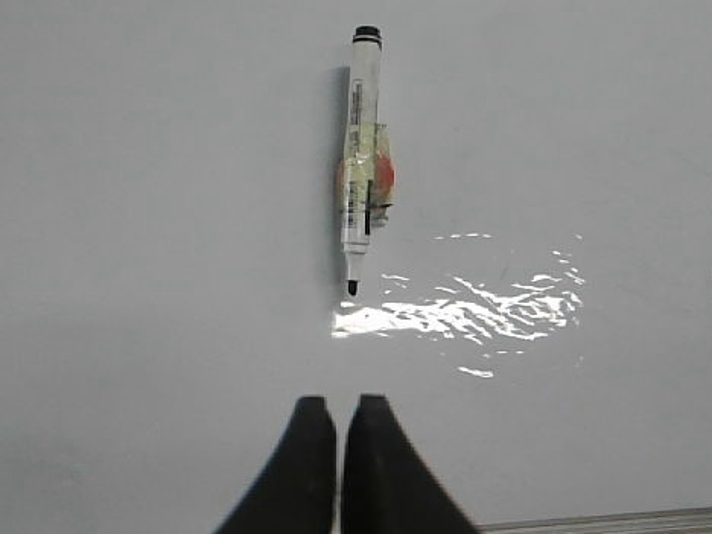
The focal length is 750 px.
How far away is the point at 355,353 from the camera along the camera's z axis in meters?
0.390

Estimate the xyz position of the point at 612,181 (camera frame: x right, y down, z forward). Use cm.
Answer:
(14.0, -4.7, 41.2)

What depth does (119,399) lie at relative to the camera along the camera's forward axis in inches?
14.75

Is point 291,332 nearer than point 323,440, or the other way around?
point 323,440

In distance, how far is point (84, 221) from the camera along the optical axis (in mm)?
380

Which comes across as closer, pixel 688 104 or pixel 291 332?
pixel 291 332

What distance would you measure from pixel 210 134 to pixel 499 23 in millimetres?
170

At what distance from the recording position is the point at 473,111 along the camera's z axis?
1.336 feet

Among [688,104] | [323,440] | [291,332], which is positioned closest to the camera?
[323,440]

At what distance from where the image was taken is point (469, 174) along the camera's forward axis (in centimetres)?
40.4

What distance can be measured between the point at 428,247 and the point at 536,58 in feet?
0.399

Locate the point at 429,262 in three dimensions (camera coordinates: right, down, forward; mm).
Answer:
(39, -2, 398)

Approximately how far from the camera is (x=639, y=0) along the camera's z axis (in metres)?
0.420

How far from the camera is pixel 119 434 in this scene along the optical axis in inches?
14.70

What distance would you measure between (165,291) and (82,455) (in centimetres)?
8.8

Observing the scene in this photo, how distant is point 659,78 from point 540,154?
0.265ft

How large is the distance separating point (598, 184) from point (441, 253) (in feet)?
0.311

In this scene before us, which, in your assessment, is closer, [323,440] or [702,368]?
[323,440]

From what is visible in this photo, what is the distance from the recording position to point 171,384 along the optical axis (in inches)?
14.88

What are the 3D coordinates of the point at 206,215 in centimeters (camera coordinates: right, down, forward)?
(-7.8, -2.7, 38.7)

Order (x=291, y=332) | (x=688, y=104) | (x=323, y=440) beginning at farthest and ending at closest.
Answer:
(x=688, y=104), (x=291, y=332), (x=323, y=440)

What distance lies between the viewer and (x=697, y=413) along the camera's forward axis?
40.7 cm

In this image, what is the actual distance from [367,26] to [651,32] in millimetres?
159
